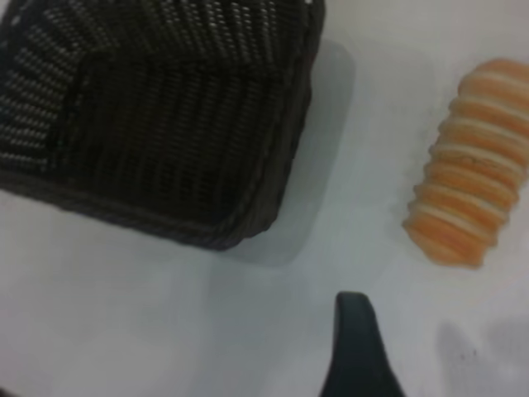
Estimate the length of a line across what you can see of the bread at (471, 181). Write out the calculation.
Actual size ≈ 15.0 cm
Edge pixels: (439, 262), (518, 63)
Size in pixels = √((518 − 439)² + (262 − 63)²) = 214 px
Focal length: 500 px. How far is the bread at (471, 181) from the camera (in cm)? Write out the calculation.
Depth = focal length × actual size / size in pixels = 500 × 15.0 / 214 = 35.0 cm
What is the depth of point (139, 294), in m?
0.442
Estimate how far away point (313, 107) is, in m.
0.435
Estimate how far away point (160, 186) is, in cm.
45.2
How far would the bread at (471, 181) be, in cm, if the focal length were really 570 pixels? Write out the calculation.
Depth = focal length × actual size / size in pixels = 570 × 15.0 / 214 = 40.0 cm
